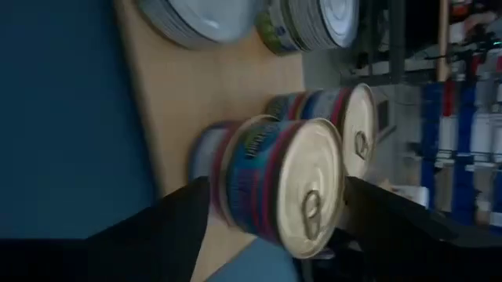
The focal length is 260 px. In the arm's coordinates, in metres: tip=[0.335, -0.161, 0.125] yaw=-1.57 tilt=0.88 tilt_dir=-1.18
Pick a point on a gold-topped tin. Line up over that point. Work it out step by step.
Gold-topped tin: at (290, 184)
Spot straight below the gripper: (165, 164)
Gap right in the image ≈ 0.027 m
Gap up in the image ≈ -0.005 m
Image right, in the arm's axes = (cos(yaw), sin(yaw)) = (cos(-1.57), sin(-1.57)) = (0.001, -1.000)
Image up, in the arm's axes = (-sin(yaw), cos(yaw)) = (1.000, 0.001)
Move = gap right × image right + gap up × image up = 0.027 × (0.001, -1.000) + (-0.005) × (1.000, 0.001) = (-0.005, -0.027) m
Target = tip + move = (0.335, -0.161) + (-0.005, -0.027) = (0.330, -0.188) m
Length of the move = √((-0.005)² + (-0.027)²) = 0.027 m
Lined up before moving (within 0.02 m)? 0.027 ≥ 0.02, so no
